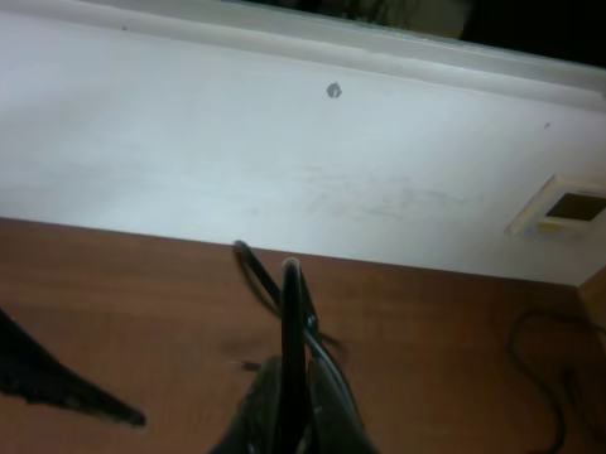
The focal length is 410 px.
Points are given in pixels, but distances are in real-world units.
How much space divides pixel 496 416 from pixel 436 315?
6.80 inches

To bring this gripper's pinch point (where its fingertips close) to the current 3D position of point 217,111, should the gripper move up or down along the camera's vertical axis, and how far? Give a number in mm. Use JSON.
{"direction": "up", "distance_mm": 178}

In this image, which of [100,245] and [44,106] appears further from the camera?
[100,245]

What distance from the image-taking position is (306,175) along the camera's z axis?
1.932 ft

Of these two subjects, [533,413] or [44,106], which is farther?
[533,413]

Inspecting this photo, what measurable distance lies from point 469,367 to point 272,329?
322mm

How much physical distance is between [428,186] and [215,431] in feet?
1.475

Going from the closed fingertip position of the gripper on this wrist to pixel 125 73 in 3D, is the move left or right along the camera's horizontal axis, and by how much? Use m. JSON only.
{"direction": "left", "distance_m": 0.203}

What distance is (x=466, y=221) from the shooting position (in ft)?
2.170

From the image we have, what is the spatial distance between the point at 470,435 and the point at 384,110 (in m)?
0.474

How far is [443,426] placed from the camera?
591mm

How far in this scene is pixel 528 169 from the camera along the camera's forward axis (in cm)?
57.3

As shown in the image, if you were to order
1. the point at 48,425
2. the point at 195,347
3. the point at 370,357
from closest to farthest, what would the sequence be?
the point at 48,425 < the point at 195,347 < the point at 370,357

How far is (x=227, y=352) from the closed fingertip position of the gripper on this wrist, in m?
0.539

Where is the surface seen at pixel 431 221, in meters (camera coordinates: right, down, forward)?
(0.207, -0.009, 0.663)

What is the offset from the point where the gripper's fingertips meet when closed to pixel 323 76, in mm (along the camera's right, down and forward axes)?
(25, -207, 374)

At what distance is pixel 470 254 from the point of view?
72.9 cm

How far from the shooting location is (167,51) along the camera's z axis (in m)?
0.446

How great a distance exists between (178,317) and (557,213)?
598 millimetres

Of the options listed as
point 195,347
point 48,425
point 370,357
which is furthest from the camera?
point 370,357

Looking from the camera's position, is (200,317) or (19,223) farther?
(19,223)

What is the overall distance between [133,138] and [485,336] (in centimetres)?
63.7

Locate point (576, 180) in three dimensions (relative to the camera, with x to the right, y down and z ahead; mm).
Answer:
(388, -65, 581)

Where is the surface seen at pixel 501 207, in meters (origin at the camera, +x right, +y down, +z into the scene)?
(0.307, -0.030, 0.634)

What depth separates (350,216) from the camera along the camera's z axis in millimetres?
657

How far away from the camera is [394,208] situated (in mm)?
640

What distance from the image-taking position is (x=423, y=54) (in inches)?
18.35
